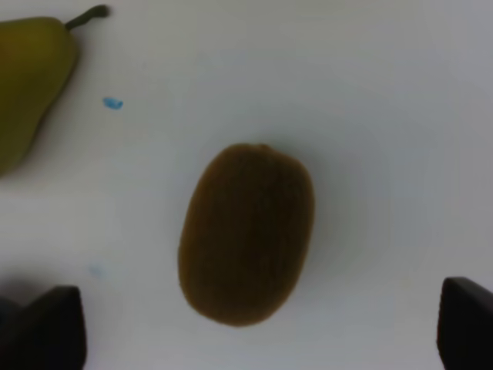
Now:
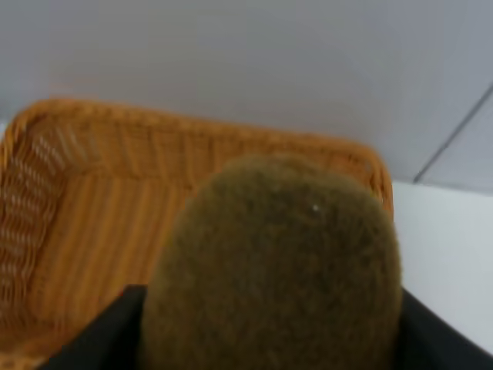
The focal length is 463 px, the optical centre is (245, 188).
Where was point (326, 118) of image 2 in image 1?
out of view
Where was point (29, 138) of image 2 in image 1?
out of view
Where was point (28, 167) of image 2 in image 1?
out of view
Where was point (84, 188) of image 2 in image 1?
out of view
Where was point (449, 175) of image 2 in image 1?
out of view
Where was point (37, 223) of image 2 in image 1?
out of view
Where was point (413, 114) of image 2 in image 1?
out of view
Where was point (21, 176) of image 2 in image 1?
out of view
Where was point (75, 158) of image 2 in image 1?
out of view
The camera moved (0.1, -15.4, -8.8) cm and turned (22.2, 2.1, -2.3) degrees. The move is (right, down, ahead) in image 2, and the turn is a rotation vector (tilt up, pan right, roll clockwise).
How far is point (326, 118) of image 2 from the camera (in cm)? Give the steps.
In image 1: out of view, so can't triangulate
Estimated depth ≈ 37.9 cm
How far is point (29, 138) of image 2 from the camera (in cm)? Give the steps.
In image 1: out of view, so can't triangulate
Estimated depth ≈ 36.8 cm
